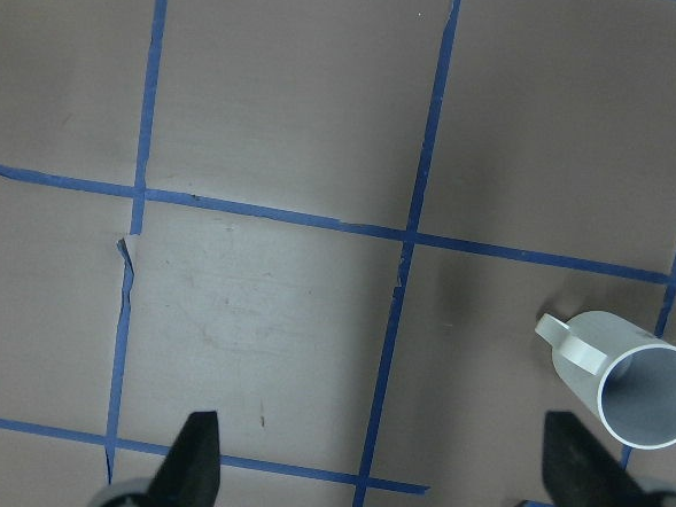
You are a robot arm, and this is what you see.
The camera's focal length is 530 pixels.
In the photo, the cup located at (637, 381) is found to the right of the gripper.
Moving straight along its axis, the tool tip reaches the level of the cup located at (637, 381) after two hundred ninety-two millimetres.
